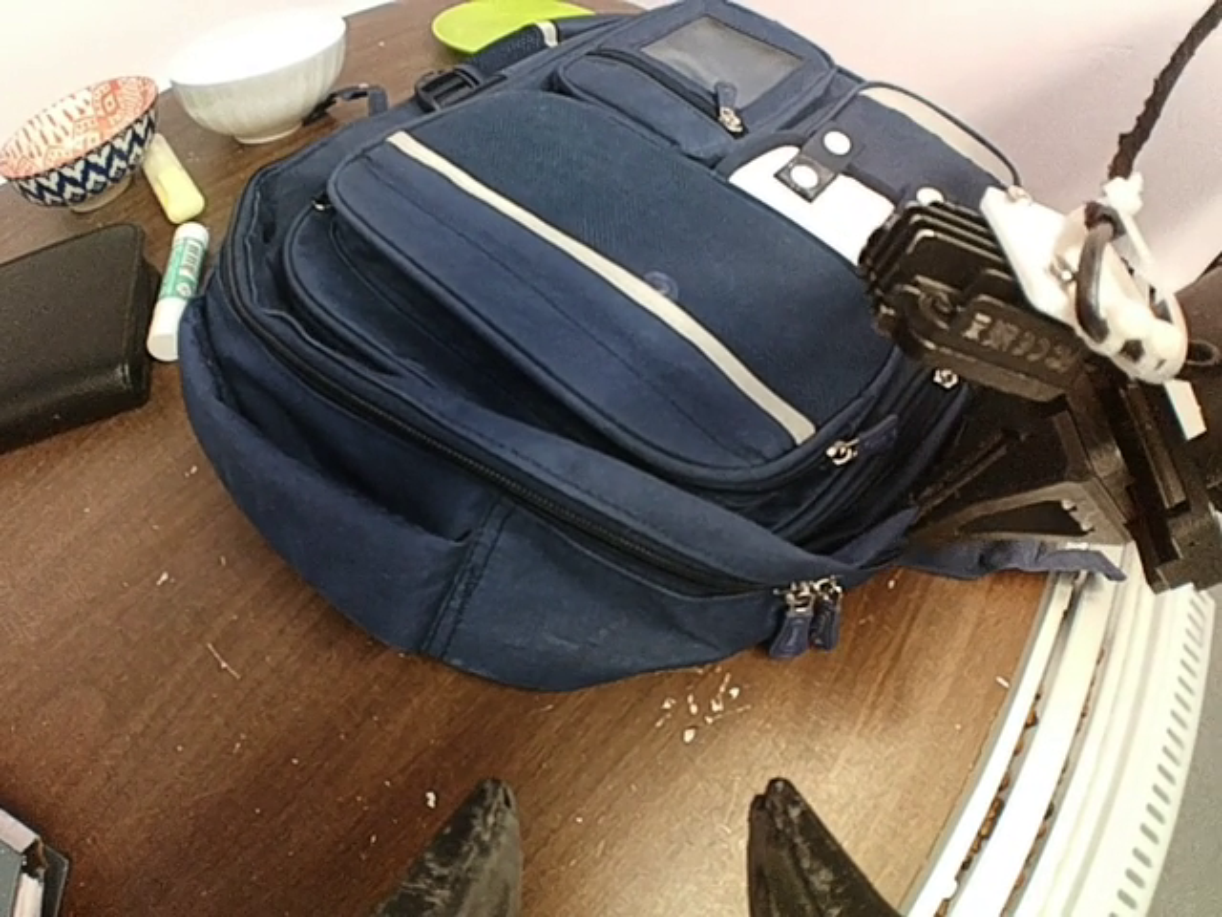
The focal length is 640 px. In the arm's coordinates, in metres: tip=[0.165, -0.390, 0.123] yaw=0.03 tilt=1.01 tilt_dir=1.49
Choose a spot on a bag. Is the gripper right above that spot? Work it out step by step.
Bag: pixel (562, 402)
Spot straight below the gripper: (577, 831)
Offset right in the image: about -0.014 m
Offset up in the image: about 0.117 m
Image right, in the arm's axes = (cos(yaw), sin(yaw)) = (cos(0.03), sin(0.03)) = (1.000, 0.030)
Image up, in the arm's axes = (-sin(yaw), cos(yaw)) = (-0.030, 1.000)
Move = offset right * image right + offset up * image up = -0.014 * (1.000, 0.030) + 0.117 * (-0.030, 1.000) = (-0.018, 0.117) m
Goal = tip + move = (0.165, -0.390) + (-0.018, 0.117) = (0.147, -0.273) m
Length of the move = sqrt((-0.018)^2 + 0.117^2) = 0.118 m
Lined up (within 0.02 m)? 0.118 >= 0.02, so no
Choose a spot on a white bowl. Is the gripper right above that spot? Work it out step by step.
White bowl: pixel (252, 77)
Spot straight below the gripper: (577, 831)
Offset right in the image: about -0.215 m
Offset up in the image: about 0.337 m
Image right, in the arm's axes = (cos(yaw), sin(yaw)) = (cos(0.03), sin(0.03)) = (1.000, 0.030)
Image up, in the arm's axes = (-sin(yaw), cos(yaw)) = (-0.030, 1.000)
Move = offset right * image right + offset up * image up = -0.215 * (1.000, 0.030) + 0.337 * (-0.030, 1.000) = (-0.225, 0.331) m
Goal = tip + move = (0.165, -0.390) + (-0.225, 0.331) = (-0.060, -0.059) m
Length of the move = sqrt((-0.225)^2 + 0.331^2) = 0.400 m
Lined up (within 0.02 m)? 0.400 >= 0.02, so no
